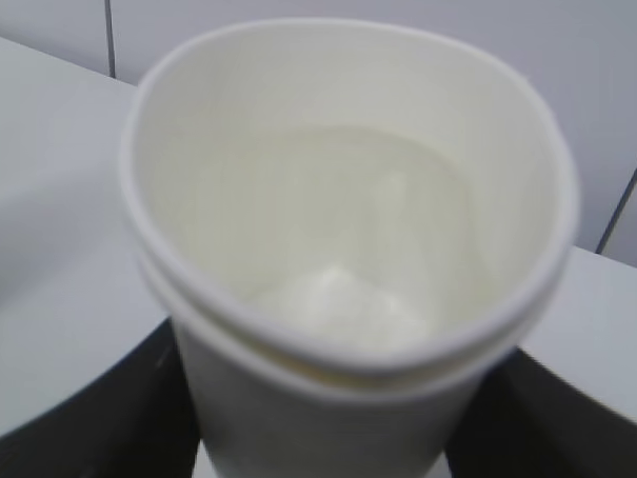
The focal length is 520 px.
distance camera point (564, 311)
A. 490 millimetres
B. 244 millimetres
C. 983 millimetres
B. 244 millimetres
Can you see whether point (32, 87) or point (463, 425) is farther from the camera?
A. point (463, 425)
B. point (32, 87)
B. point (32, 87)
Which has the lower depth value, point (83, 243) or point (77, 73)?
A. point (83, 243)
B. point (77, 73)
A. point (83, 243)
